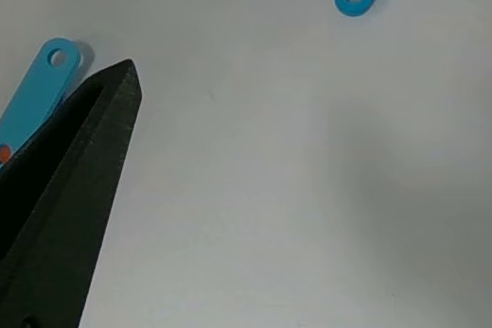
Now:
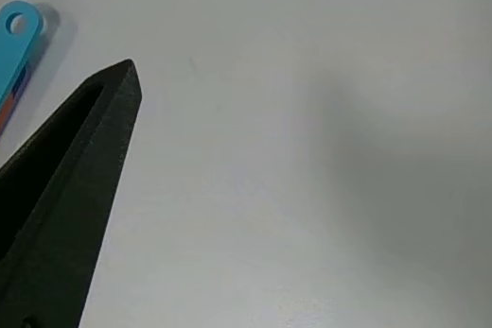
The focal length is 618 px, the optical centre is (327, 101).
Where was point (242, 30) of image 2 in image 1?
[258, 67]
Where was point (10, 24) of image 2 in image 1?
[51, 58]
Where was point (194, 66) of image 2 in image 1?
[214, 98]
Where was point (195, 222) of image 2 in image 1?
[213, 237]
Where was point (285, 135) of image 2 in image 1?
[295, 160]
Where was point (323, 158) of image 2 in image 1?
[329, 180]
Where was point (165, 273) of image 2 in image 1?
[185, 283]
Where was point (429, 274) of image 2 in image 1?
[423, 285]
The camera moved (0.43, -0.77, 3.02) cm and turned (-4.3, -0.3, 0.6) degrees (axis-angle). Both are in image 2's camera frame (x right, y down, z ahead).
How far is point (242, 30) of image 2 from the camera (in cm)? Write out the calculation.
In image 1: (258, 67)
Lens distortion: small
With the camera's turn undone = (258, 67) rotated by (4.3, 0.3, -0.6) degrees = (260, 21)
Shift in x = 260 - 242 = 18 px
Pixels from centre = 260 - 327 = -67 px
Depth = (focal length * move right - pixels from centre * move ahead) / shift = (618 * 0.43 - (-67) * 3.02) / 18 = (265.74 - (-202.34)) / 18 = 468.08 / 18 = 26.0 cm
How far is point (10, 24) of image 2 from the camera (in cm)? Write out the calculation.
In image 1: (51, 58)
Lens distortion: small
With the camera's turn undone = (51, 58) rotated by (4.3, 0.3, -0.6) degrees = (52, 14)
Shift in x = 52 - 10 = 42 px
Pixels from centre = 52 - 327 = -275 px
Depth = (focal length * move right - pixels from centre * move ahead) / shift = (618 * 0.43 - (-275) * 3.02) / 42 = (265.74 - (-830.5)) / 42 = 1096.24 / 42 = 26.1 cm
